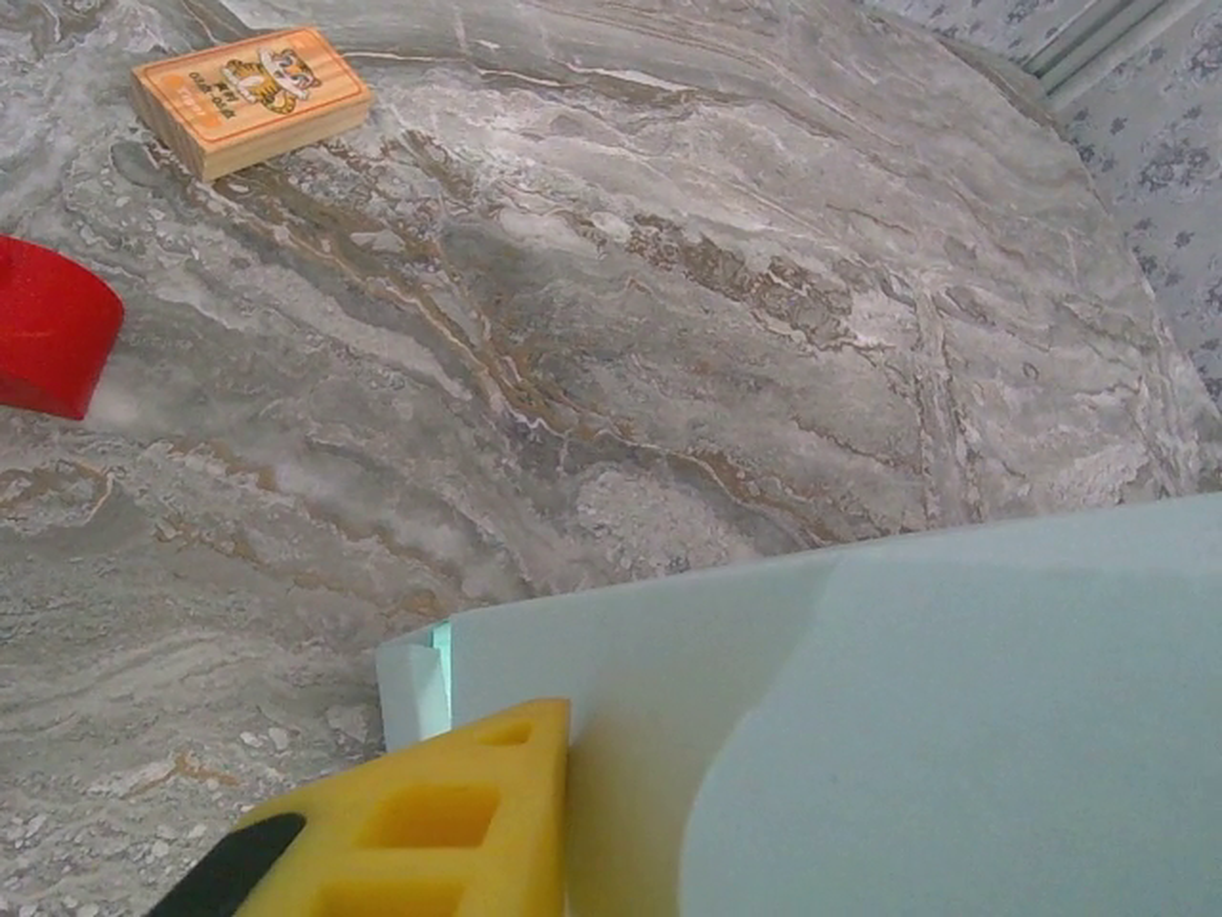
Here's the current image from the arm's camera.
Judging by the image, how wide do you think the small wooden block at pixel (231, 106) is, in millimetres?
34 millimetres
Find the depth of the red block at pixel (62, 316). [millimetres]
166 millimetres
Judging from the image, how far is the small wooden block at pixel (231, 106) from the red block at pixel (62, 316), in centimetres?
8.2 centimetres
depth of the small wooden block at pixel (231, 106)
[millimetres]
210 millimetres
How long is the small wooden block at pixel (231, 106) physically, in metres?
0.062 metres
